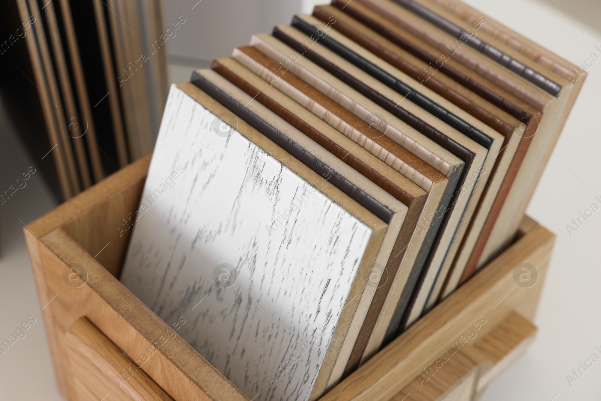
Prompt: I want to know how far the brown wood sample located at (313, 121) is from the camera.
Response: 335 mm

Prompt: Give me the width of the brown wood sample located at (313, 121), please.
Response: 100 mm

